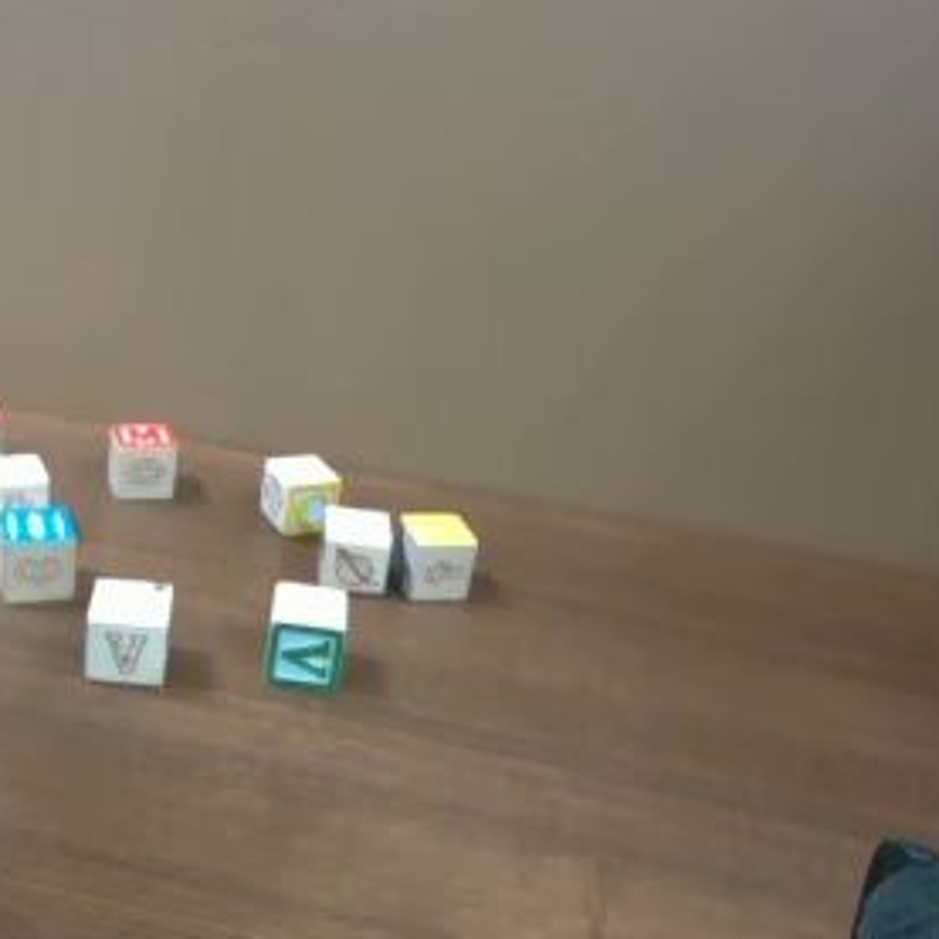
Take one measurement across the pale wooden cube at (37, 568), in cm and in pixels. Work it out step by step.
Real size ≈ 3.9 cm
Opposite edges: (37, 510), (37, 601)
Size in the image = 601 - 510 = 91 px
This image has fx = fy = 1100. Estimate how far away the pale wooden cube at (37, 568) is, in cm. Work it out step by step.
Depth = focal length · real size / size in the image = 1100 · 3.9 / 91 = 47.1 cm
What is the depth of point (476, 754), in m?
0.423
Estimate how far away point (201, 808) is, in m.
0.375
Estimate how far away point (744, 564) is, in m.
0.606
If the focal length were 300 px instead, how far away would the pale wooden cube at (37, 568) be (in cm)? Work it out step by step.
Depth = focal length · real size / size in the image = 300 · 3.9 / 91 = 12.9 cm
